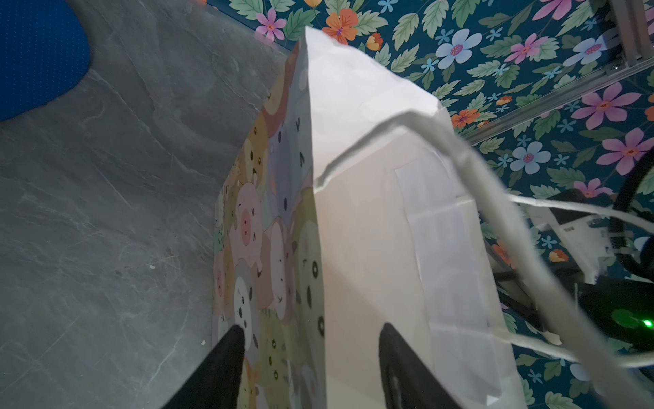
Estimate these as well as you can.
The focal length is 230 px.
What planar move lines the claw up with the blue cloth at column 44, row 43, no forward motion?
[1] 29 cm right; 13 cm down
[2] 29 cm right; 13 cm up
[3] 29 cm left; 13 cm down
[4] 29 cm left; 13 cm up
Answer: 4
how far forward along the approach axis is the blue cloth relative to the finger tips
[1] 62 cm
[2] 23 cm
[3] 38 cm
[4] 101 cm
Answer: 2
